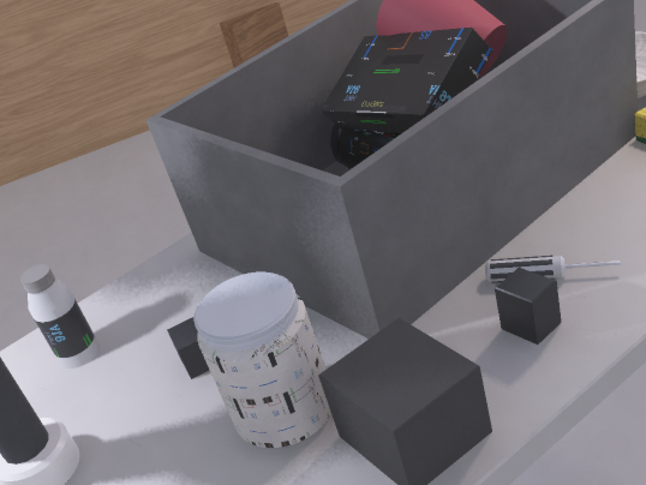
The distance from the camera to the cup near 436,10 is 885 millimeters.
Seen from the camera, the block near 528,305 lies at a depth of 691 millimeters.
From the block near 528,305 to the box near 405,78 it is 285 millimeters.
